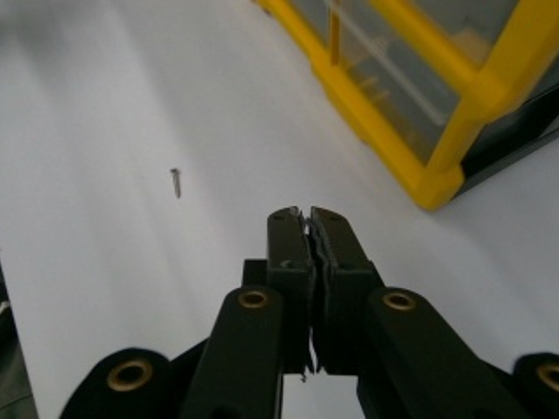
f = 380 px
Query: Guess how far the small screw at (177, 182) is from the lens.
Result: 30.3 centimeters
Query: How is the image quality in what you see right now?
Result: The image is somewhat soft and dim, with muted greyish lighting.
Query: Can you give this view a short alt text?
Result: A black gripper points toward a small screw on a white surface, with a yellow-framed container nearby.
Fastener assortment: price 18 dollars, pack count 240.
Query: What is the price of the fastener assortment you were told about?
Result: 18 dollars
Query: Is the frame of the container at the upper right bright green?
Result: No, it's yellow.
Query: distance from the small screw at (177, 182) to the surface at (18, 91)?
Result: 21.1 centimeters
